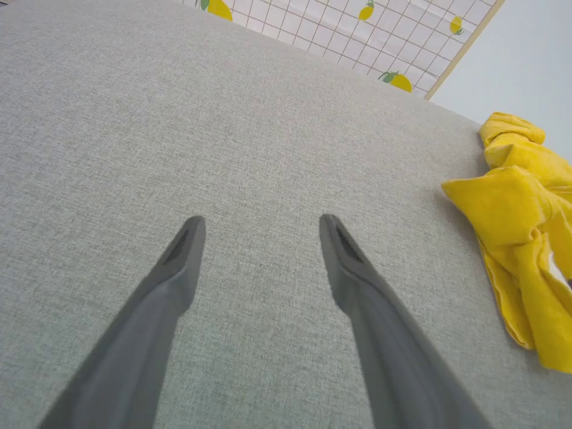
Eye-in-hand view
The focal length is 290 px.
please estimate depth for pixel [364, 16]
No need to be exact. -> Roughly 31 in.
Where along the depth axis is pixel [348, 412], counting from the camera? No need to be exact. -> Roughly 6 in.
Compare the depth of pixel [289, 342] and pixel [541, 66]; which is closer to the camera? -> Pixel [289, 342] is the nearer one.
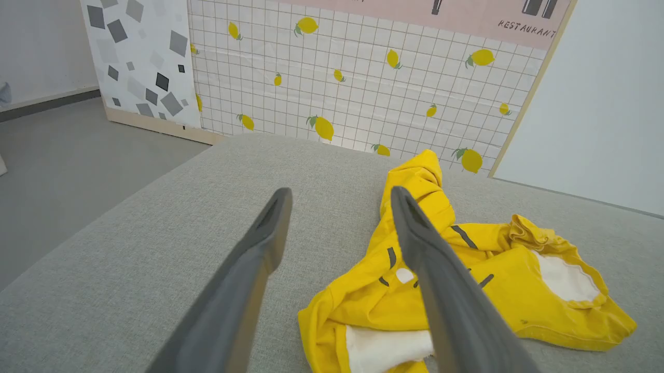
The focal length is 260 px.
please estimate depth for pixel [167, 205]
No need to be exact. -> Roughly 12 in.
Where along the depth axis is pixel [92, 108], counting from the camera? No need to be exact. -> Roughly 53 in.
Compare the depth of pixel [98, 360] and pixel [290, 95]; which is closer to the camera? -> Pixel [98, 360] is the nearer one.
